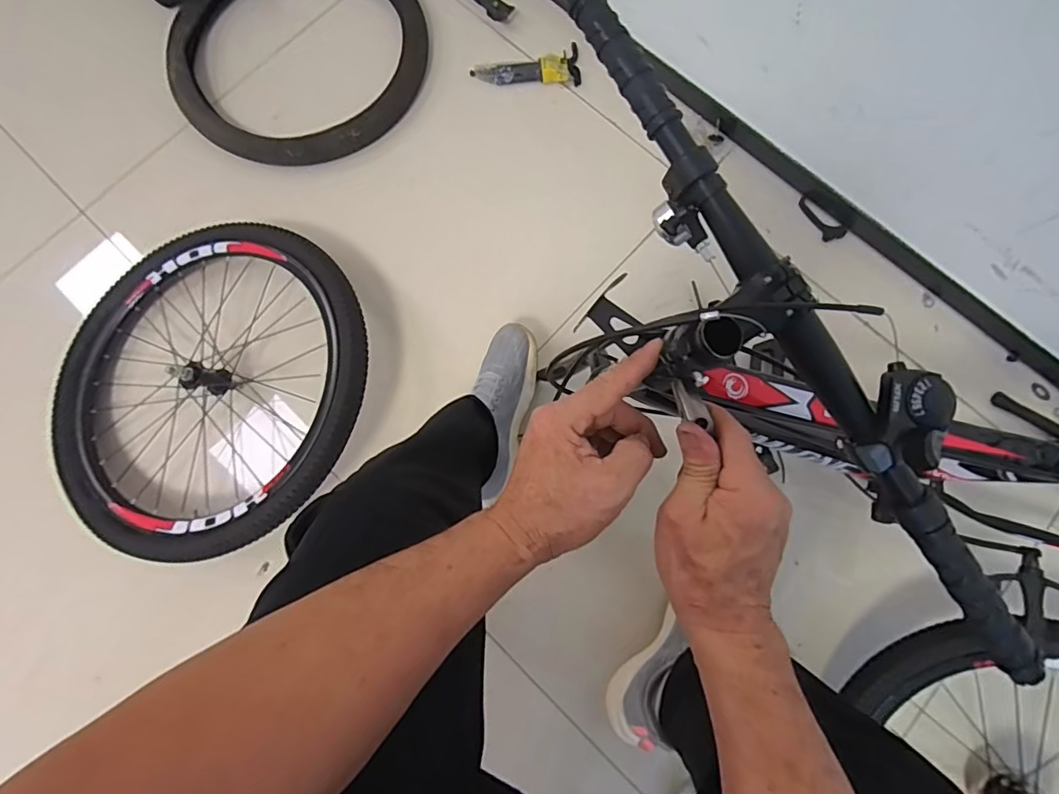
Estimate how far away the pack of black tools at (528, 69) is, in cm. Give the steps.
Endpoints: (472, 77), (578, 51)
Physical span ≈ 20.9 cm
Span in the image = √((578 - 472)² + (77 - 51)²) = 109 px
Focal length ≈ 510 px
Depth = focal length · physical span / span in the image = 510 · 20.9 / 109 = 97.8 cm
